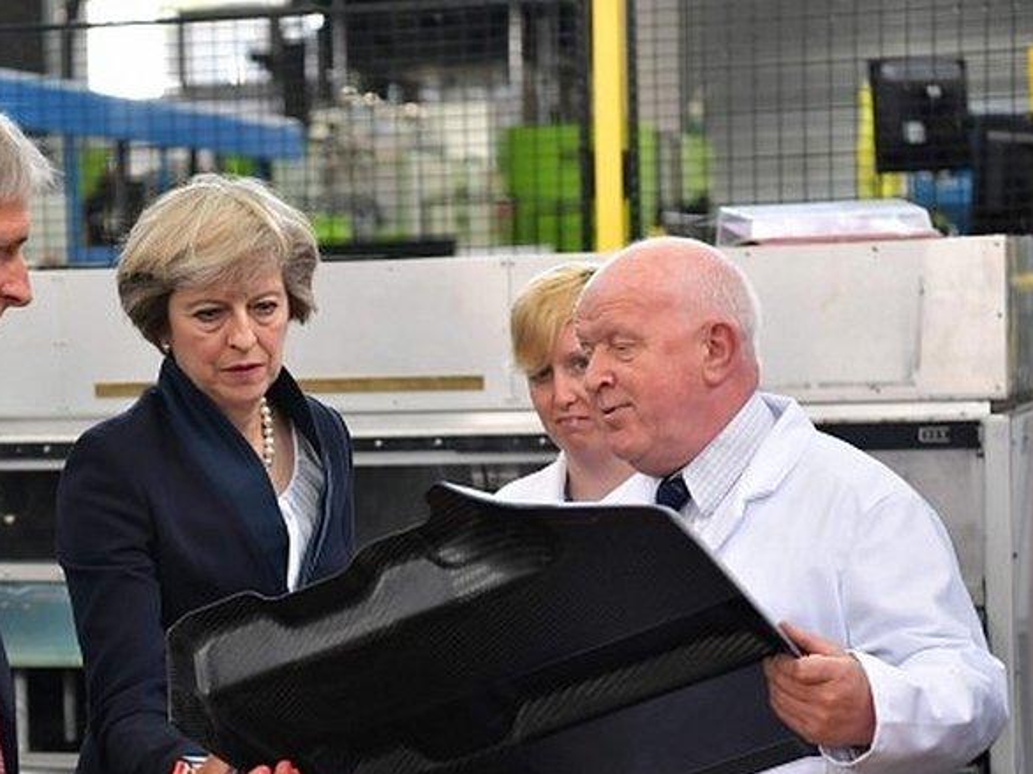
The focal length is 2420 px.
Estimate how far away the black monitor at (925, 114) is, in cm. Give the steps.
Endpoints: (918, 55), (918, 172)
Real span ≈ 32.6 cm
Span in pixels = 172 - 55 = 117 px
Distance from the camera = focal length * real span / span in pixels = 2420 * 32.6 / 117 = 674.3 cm
